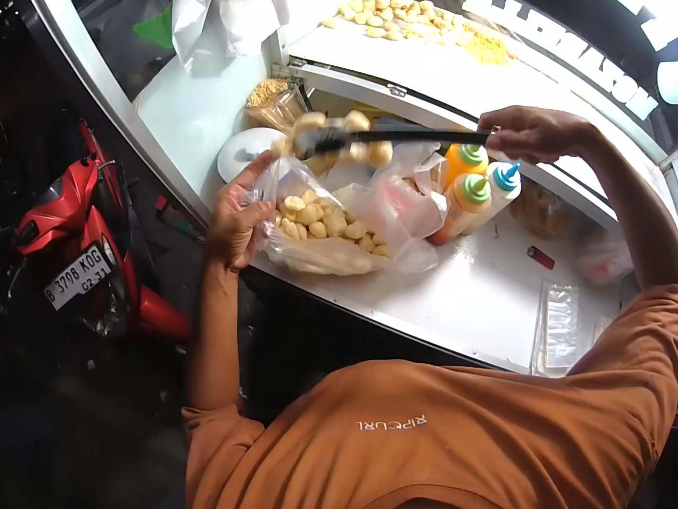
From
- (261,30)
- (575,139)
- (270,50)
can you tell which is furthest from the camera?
(270,50)

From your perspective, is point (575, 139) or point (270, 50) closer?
point (575, 139)

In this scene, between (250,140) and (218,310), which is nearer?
(218,310)

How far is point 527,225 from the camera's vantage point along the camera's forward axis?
0.585m

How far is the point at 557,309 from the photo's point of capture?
51.3cm

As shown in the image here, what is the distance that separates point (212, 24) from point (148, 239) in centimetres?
150.6

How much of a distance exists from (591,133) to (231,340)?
48.2 cm

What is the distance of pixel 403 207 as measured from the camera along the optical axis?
17.91 inches

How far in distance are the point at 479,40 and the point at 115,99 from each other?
0.831 m

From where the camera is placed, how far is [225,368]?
0.342 meters

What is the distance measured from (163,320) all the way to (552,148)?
4.343ft

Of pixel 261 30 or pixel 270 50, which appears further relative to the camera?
pixel 270 50

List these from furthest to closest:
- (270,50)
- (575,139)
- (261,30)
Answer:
(270,50)
(261,30)
(575,139)

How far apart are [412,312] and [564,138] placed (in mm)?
388

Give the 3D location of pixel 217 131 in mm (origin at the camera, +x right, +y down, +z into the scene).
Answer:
(-195, -196, 422)

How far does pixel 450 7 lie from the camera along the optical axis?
618mm

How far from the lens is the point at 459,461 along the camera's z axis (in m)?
0.183

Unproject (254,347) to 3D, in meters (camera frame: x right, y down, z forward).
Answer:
(-0.492, 0.536, 1.631)

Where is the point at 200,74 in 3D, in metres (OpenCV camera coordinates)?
(-0.179, -0.229, 0.302)

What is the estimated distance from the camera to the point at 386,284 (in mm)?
534

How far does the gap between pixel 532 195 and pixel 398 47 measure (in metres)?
0.436

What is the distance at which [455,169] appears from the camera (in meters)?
0.424

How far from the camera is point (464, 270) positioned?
0.560 meters
